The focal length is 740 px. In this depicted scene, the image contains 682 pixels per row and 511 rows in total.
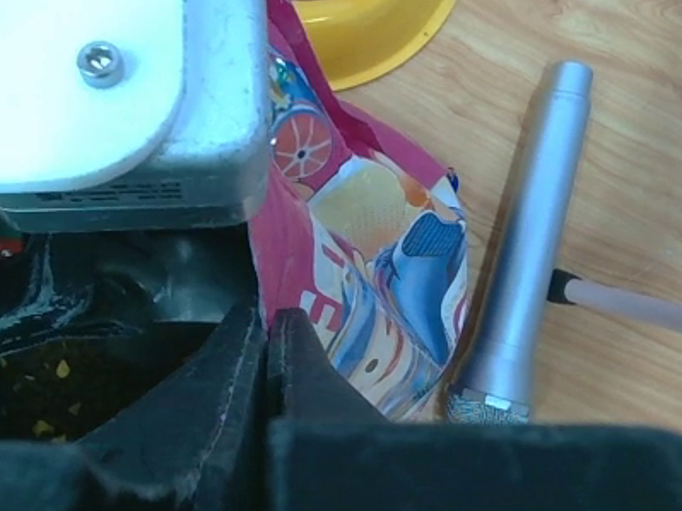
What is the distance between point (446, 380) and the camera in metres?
0.437

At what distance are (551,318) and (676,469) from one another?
0.430 meters

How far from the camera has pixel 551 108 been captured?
43.3 cm

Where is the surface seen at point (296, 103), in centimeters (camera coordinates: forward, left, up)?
(18.3, 1.1, 3.8)

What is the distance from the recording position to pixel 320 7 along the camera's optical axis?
0.410 meters

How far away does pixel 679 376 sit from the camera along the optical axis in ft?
1.476

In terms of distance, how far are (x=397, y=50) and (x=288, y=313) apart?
0.344m

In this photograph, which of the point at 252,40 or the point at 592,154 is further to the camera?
the point at 592,154

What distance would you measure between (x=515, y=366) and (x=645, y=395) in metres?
0.098

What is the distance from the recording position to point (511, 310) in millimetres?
416

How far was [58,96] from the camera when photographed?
8.6 cm

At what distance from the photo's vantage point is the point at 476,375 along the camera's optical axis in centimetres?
40.8

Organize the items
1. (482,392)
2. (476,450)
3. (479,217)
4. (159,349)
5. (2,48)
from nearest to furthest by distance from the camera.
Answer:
(476,450) < (2,48) < (159,349) < (482,392) < (479,217)

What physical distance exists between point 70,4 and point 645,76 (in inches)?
17.35

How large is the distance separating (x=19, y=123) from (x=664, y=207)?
1.440ft

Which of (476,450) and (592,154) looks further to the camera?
(592,154)

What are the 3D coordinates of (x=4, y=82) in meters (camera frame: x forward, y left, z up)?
(0.086, 0.041, 0.021)

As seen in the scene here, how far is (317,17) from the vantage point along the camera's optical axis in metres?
0.410

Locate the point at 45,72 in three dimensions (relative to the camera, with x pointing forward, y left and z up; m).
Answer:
(0.087, 0.036, 0.022)

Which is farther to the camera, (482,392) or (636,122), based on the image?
(636,122)

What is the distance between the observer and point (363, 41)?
16.97 inches

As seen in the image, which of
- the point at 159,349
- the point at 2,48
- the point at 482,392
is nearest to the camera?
the point at 2,48

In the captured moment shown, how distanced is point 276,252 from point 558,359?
0.342 meters
